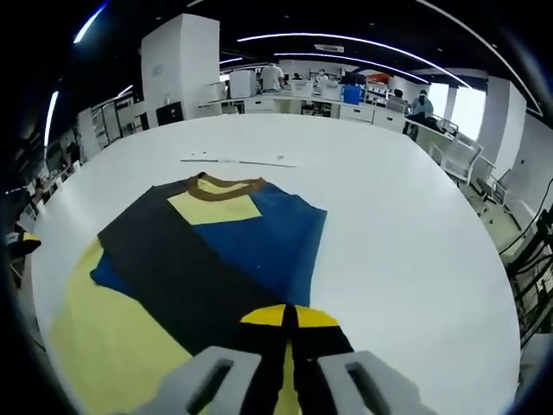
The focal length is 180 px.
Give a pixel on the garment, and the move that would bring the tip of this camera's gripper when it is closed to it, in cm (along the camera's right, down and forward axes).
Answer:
(207, 252), offset (-9.5, -2.2, 5.3)

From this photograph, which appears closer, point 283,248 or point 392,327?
point 392,327

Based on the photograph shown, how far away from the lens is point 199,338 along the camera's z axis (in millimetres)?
114

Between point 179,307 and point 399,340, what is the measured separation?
0.656ft

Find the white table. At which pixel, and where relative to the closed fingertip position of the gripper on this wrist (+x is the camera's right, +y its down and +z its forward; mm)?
(406, 217), offset (172, -61, 106)

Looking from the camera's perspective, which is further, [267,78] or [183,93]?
[267,78]

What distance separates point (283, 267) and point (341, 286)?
0.058 metres

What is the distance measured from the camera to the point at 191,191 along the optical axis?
268mm

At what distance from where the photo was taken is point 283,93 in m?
2.072

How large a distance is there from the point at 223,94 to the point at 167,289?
8.732 feet

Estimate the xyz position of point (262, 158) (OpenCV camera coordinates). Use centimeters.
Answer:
(-5.0, -13.1, 36.7)

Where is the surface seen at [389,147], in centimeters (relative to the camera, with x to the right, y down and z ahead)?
(33.3, -23.7, 48.5)

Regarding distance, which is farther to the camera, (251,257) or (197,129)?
(197,129)

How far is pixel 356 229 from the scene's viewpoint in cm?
21.5

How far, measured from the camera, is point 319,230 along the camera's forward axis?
20.4 cm

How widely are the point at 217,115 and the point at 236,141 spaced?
2837 mm

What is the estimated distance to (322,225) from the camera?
212 mm

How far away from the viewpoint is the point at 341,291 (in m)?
0.154

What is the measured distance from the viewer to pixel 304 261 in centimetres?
16.9
